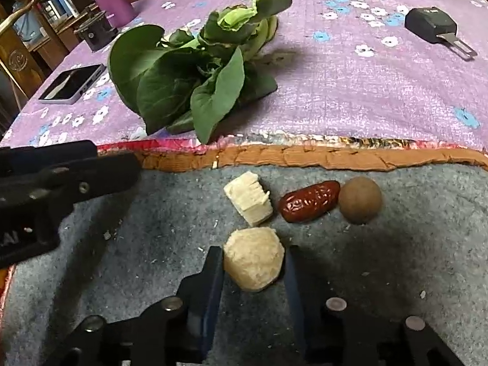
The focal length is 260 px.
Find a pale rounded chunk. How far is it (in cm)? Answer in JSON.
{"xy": [253, 251], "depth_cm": 11.3}
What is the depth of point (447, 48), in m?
0.186
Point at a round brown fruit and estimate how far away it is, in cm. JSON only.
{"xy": [361, 201], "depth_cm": 11.2}
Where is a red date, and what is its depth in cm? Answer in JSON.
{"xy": [301, 205], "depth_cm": 12.3}
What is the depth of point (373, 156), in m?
0.133
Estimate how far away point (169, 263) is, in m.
0.137
